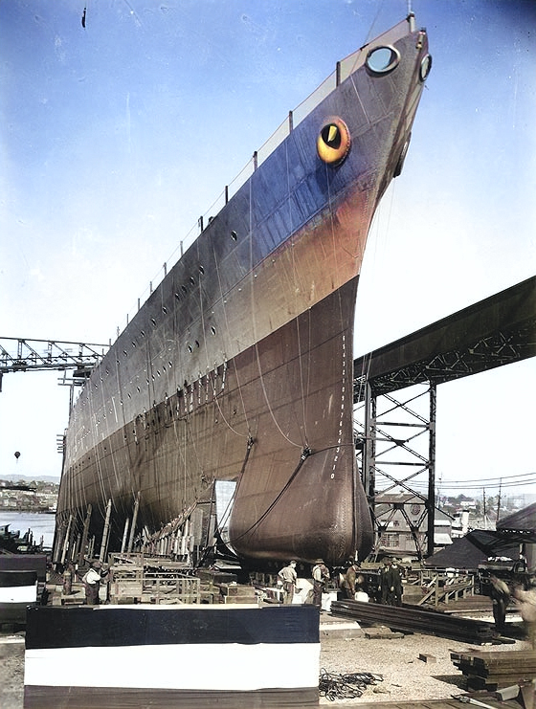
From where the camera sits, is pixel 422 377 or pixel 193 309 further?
pixel 422 377

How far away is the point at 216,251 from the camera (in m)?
13.4

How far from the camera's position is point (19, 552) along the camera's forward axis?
74.0 feet

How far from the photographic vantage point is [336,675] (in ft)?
22.7

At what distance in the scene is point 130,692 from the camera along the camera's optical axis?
5.37 m

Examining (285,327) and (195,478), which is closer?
(285,327)

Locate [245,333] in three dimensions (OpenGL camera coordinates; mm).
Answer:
(-377, 353, -12094)

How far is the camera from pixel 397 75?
924 cm

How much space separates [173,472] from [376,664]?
27.2 feet

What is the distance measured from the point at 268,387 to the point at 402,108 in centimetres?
451

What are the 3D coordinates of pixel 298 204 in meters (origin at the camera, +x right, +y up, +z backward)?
(0.45, 2.25, -10.80)

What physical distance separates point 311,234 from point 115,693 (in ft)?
22.9

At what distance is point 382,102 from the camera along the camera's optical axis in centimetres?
948

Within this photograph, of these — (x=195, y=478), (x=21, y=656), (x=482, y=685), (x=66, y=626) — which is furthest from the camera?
(x=195, y=478)

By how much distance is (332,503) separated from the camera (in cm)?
914

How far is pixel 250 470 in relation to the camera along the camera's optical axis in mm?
11148

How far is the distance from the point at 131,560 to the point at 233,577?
2376 millimetres

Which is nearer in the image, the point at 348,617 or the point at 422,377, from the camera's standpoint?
the point at 348,617

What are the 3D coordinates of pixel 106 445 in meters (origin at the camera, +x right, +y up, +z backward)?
(-5.31, -2.99, -23.73)

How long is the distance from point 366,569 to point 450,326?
222 inches

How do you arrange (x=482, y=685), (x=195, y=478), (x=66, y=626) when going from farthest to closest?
(x=195, y=478) → (x=482, y=685) → (x=66, y=626)

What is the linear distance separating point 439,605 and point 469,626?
3.97m

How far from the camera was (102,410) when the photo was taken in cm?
2483
